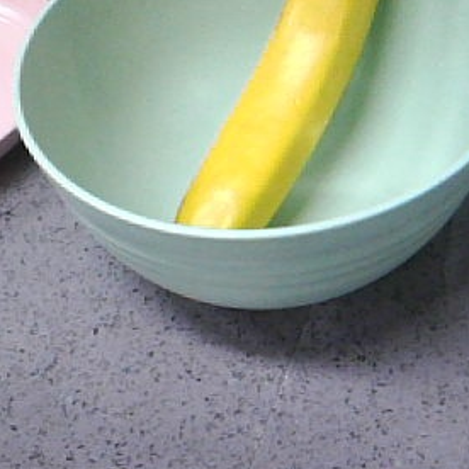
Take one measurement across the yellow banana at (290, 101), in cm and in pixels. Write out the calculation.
Real size: about 3.8 cm
Edge pixels: (249, 82), (329, 120)
Size in pixels = sqrt((329 - 249)^2 + (120 - 82)^2) = 89 px
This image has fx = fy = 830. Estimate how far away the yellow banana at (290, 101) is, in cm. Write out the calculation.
Distance from the camera = focal length * real size / size in pixels = 830 * 3.8 / 89 = 35.4 cm
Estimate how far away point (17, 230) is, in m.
0.410
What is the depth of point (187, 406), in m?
0.347
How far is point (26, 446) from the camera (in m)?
0.345
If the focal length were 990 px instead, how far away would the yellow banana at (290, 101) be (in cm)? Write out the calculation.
Distance from the camera = focal length * real size / size in pixels = 990 * 3.8 / 89 = 42.3 cm
